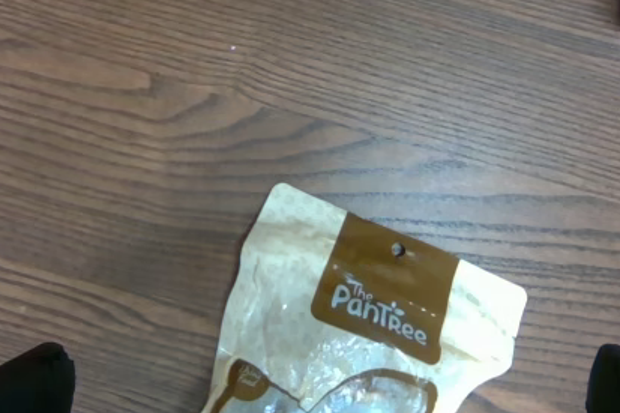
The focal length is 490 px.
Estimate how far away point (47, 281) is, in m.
0.274
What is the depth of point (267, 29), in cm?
28.8
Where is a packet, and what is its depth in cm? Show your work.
Location: (371, 325)
Endpoints: (223, 324), (459, 405)
Size in pixels = sqrt((459 - 223)**2 + (405 - 324)**2) = 250 px
Actual size ~ 13.9 cm
Depth = focal length * actual size / size in pixels = 490 * 13.9 / 250 = 27.2 cm
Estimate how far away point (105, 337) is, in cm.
27.3
